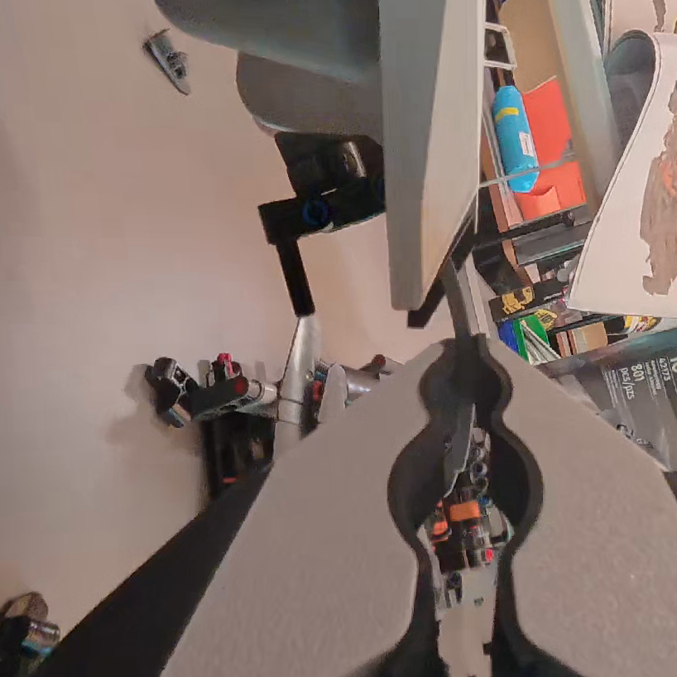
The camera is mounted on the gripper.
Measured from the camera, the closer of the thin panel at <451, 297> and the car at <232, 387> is the thin panel.
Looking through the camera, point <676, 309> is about 58 cm away.
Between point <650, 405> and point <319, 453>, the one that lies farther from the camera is point <650, 405>.
